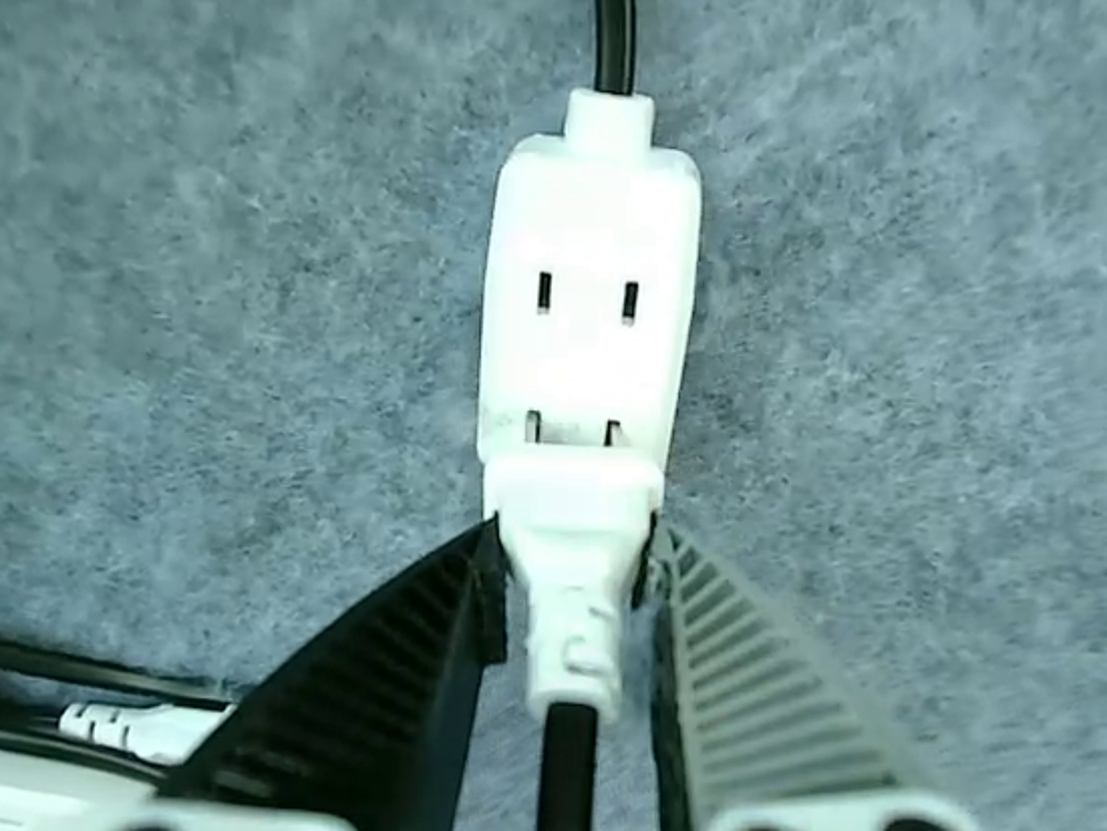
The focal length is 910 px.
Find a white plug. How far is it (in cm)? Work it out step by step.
Location: (596, 220)
Edge pixels: (547, 710), (608, 95)
Apparent span = √((608 - 547)² + (710 - 95)²) = 618 px
Real span ≈ 8.1 cm
Depth = focal length · real span / apparent span = 910 · 8.1 / 618 = 11.9 cm
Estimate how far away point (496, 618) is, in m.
0.13
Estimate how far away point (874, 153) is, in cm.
13.9
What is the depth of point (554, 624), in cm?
12.0
